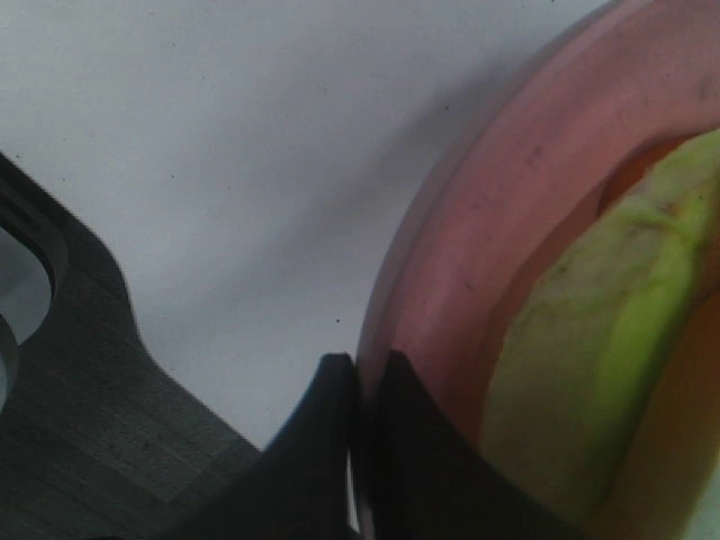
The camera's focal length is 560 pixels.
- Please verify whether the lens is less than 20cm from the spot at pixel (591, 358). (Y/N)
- Y
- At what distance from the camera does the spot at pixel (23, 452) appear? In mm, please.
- 1057mm
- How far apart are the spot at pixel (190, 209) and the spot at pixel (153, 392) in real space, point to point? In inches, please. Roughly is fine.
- 38in
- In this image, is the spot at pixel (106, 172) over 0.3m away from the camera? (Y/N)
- N
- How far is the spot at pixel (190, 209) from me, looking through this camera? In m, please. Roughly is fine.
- 0.23m
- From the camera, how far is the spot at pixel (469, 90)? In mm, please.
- 253mm
